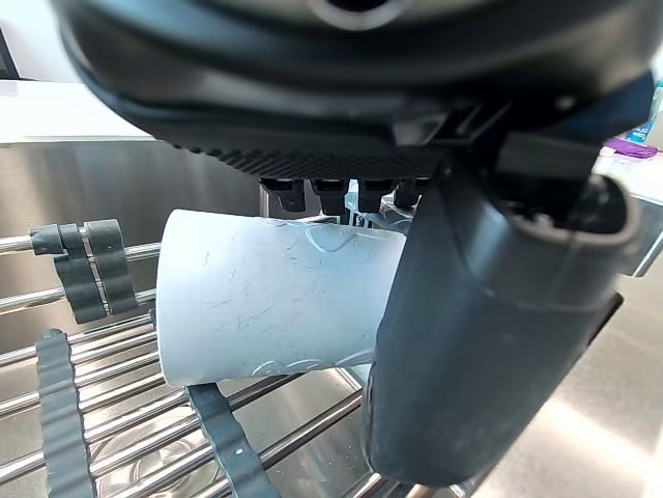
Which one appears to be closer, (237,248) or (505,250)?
(505,250)

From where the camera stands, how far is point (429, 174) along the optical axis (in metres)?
0.070

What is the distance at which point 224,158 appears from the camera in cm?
6.9

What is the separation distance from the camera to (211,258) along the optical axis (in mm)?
91

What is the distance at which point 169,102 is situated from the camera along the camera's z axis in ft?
0.177

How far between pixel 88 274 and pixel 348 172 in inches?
5.34

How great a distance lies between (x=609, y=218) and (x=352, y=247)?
0.067 m

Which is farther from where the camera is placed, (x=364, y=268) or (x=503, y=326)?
(x=364, y=268)

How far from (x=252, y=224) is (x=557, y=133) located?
3.21 inches

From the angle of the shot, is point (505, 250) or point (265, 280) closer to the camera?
point (505, 250)

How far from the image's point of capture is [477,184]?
51mm

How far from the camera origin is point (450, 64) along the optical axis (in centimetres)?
4.3

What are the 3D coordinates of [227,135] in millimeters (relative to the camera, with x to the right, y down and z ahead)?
(-23, -24, 59)

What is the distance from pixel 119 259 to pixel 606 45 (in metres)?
0.176

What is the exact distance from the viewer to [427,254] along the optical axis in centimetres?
6.0

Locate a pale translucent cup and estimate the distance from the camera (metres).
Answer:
(270, 295), 0.090 metres

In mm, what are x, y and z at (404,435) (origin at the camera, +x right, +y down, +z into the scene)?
(14, 41, 74)

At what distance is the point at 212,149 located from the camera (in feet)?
0.212
